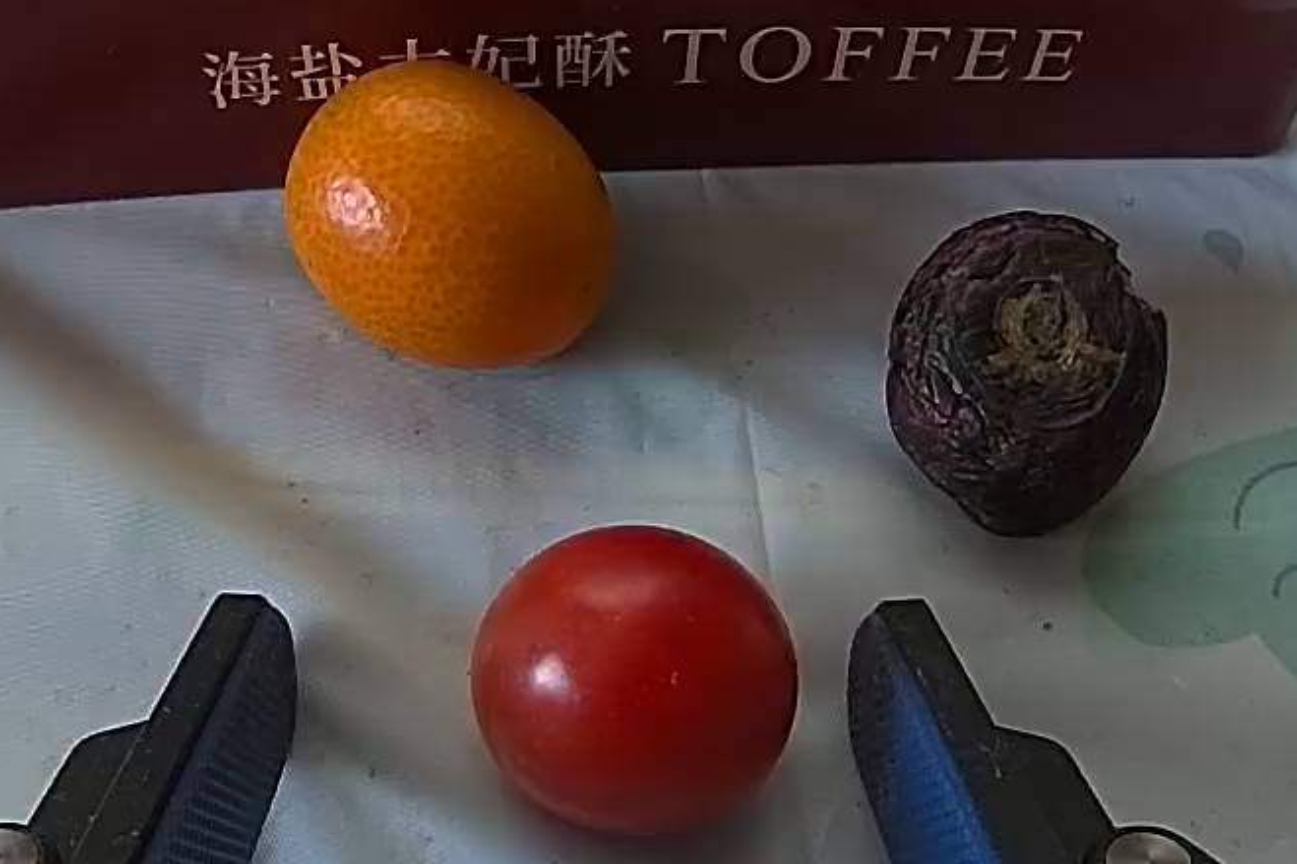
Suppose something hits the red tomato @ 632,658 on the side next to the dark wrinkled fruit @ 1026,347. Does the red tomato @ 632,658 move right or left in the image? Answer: Left.
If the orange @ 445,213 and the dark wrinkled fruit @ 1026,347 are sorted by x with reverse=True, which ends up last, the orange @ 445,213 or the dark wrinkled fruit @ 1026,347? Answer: The orange.
